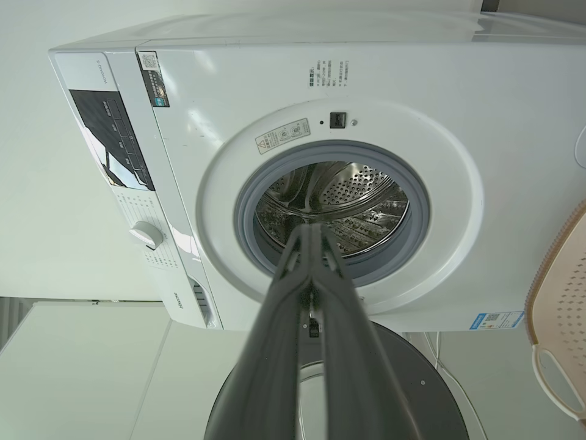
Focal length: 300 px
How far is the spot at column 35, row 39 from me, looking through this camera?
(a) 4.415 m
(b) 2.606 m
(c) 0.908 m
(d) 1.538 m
(c)

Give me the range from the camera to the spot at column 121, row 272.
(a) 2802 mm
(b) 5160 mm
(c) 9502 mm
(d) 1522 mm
(d)

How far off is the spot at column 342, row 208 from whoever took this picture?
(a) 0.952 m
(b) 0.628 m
(a)

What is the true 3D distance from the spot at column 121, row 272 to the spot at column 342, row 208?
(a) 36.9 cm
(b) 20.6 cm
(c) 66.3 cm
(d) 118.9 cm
(d)

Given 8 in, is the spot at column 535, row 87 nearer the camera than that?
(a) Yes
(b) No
(b)

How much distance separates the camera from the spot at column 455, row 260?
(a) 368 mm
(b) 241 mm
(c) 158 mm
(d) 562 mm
(d)

